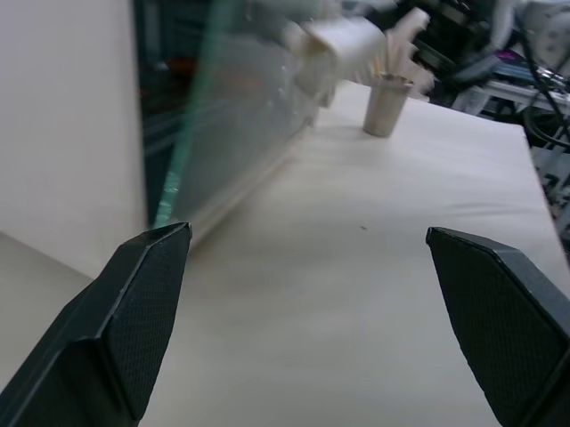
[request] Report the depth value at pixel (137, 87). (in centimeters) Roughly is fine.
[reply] 13
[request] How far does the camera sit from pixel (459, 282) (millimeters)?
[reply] 85
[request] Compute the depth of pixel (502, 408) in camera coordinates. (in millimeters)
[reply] 68
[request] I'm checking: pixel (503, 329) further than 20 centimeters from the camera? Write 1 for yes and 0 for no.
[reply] 0
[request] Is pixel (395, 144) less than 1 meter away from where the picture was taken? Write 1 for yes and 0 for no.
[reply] 1
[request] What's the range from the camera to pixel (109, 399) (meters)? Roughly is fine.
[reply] 0.06
